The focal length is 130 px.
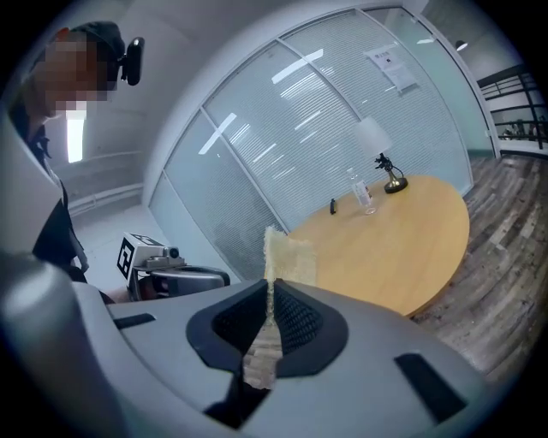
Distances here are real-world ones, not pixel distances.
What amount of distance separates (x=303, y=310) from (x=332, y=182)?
3.661ft

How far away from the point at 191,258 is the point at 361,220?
2.57 m

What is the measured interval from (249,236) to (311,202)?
805mm

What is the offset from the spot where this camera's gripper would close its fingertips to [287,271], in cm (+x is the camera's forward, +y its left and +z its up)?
(1.8, -2.0, -0.1)

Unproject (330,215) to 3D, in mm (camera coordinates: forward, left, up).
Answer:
(820, -374, 20)

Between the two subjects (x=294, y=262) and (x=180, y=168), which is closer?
(x=294, y=262)

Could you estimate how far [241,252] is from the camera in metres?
1.63

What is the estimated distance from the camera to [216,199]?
57.30 inches

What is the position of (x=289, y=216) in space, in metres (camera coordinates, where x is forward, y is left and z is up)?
(1.235, -0.147, 0.020)

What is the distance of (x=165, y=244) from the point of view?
2.11 m

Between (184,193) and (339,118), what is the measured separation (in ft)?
6.51

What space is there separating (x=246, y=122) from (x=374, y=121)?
1062 mm

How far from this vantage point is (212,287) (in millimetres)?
136

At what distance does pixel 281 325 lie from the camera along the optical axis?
0.09m

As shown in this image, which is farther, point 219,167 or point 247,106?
point 219,167

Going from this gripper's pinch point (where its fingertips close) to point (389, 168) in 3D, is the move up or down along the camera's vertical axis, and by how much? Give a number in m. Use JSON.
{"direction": "up", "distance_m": 0.308}

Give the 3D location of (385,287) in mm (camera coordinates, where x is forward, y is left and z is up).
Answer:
(221, -255, -160)

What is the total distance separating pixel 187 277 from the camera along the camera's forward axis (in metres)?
0.13

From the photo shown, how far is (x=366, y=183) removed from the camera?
925 mm

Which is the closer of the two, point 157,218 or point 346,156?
point 346,156

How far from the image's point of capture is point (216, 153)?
126.0cm

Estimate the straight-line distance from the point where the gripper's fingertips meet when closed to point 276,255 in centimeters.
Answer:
2.6

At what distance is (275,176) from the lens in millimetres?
1150

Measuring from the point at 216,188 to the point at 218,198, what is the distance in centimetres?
11.3

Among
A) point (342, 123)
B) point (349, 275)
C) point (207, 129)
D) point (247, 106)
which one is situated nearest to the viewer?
point (349, 275)

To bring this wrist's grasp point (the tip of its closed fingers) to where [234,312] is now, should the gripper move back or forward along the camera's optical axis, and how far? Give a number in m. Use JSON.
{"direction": "back", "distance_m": 0.045}

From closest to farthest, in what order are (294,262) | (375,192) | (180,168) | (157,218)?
(294,262) < (375,192) < (180,168) < (157,218)
